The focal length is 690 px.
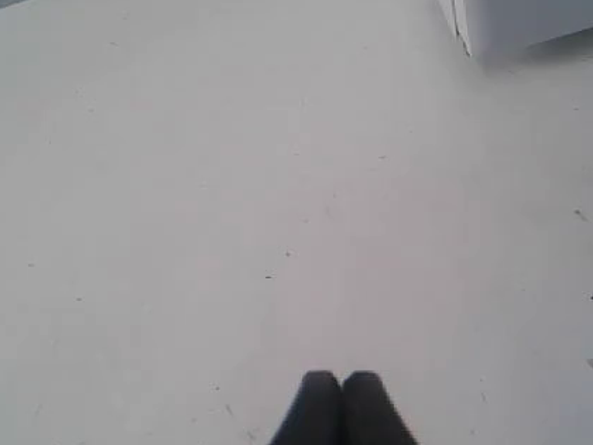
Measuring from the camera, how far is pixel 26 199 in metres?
0.47

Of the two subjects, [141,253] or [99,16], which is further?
[99,16]

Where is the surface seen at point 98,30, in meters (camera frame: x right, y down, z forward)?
(-0.170, -0.165, 0.615)

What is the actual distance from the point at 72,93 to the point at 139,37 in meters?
0.08

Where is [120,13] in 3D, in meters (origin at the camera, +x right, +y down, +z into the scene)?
(-0.153, -0.183, 0.625)

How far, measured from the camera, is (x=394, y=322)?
12.11 inches

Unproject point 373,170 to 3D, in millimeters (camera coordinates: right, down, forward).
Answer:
(44, -30, 392)

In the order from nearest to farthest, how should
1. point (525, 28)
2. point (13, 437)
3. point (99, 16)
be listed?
point (13, 437)
point (525, 28)
point (99, 16)

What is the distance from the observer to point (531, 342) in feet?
0.91

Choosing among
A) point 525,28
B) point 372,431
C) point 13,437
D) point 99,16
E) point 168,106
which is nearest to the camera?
point 372,431

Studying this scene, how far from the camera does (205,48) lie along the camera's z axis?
54.5 centimetres

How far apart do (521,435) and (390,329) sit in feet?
0.25

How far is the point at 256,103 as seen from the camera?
0.47 meters

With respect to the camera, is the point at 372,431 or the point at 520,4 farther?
the point at 520,4

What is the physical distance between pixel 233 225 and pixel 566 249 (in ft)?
0.58

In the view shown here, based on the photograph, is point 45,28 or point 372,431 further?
point 45,28

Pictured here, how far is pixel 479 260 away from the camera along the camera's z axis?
321 millimetres

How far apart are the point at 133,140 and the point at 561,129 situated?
0.906ft

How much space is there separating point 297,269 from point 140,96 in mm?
236

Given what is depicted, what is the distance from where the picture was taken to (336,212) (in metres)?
0.37

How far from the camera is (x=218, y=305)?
1.140ft

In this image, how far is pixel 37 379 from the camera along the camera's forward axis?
0.35m

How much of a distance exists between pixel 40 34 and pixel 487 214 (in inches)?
18.37
